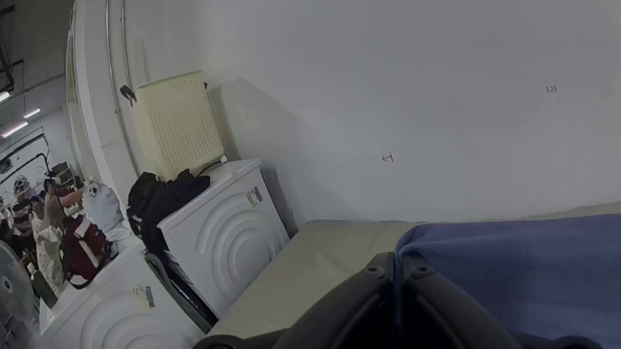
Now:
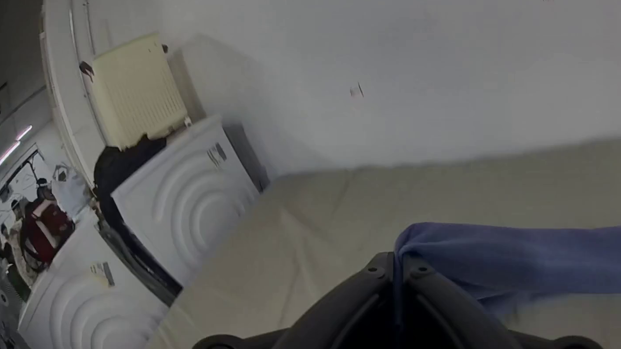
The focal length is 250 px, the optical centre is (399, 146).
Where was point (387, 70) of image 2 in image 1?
[417, 146]
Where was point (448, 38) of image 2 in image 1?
[471, 126]
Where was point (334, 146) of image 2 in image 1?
[362, 201]
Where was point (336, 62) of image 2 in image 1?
[374, 134]
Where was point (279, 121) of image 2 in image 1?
[313, 173]
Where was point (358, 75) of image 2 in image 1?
[392, 147]
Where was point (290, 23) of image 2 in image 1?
[335, 92]
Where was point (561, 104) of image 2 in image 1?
[558, 181]
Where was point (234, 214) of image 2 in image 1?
[265, 250]
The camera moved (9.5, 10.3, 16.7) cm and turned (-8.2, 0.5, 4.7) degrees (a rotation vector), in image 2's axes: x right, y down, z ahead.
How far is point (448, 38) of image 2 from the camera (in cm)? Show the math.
Same point in image 1: (471, 126)
Lens distortion: too large to triangulate
Depth ≈ 68.4 cm
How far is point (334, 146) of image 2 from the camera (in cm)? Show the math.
Same point in image 1: (362, 201)
Lens distortion: small
With the camera's turn undone = (362, 201) rotated by (8.2, -0.5, -4.7) degrees = (364, 167)
Parallax in x = 364 − 334 = 30 px
Pixels from centre = 364 − 399 = -35 px
Depth = (focal length × move right − pixels from centre × move ahead) ÷ parallax = (250 × 9.5 − (-35) × 16.7) ÷ 30 = (2375 − (-584.5)) ÷ 30 = 2959.5 ÷ 30 = 98.7 cm
